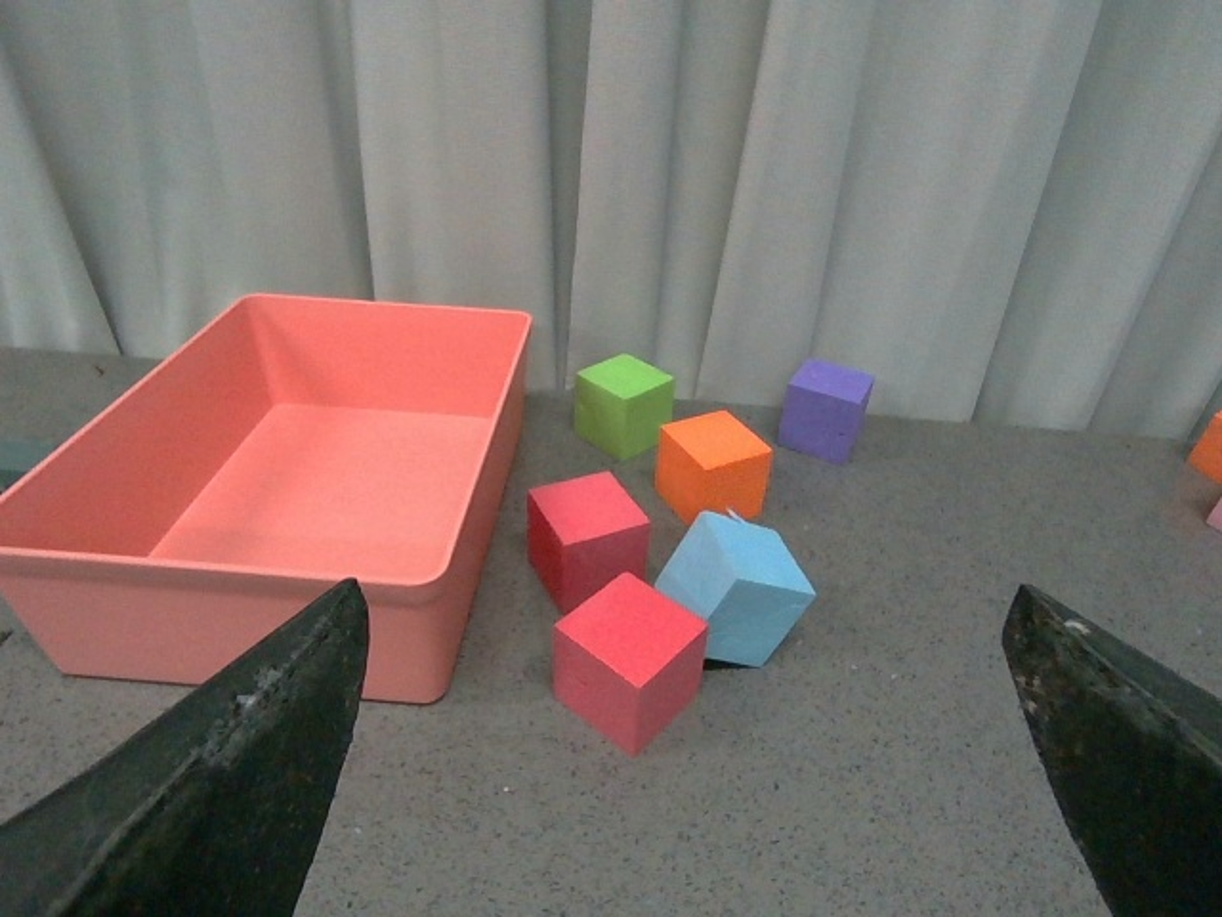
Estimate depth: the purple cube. 626 mm
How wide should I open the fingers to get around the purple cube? 64 mm
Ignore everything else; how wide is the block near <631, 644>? 83 mm
